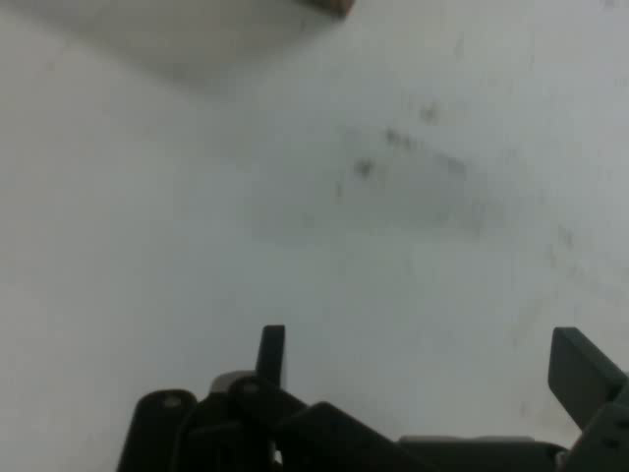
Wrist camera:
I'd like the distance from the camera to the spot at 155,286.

roughly 350 mm

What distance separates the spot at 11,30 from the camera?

roughly 385 mm

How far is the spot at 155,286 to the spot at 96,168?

roughly 83 mm

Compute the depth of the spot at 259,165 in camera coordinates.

roughly 350 mm

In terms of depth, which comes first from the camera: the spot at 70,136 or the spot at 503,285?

the spot at 503,285

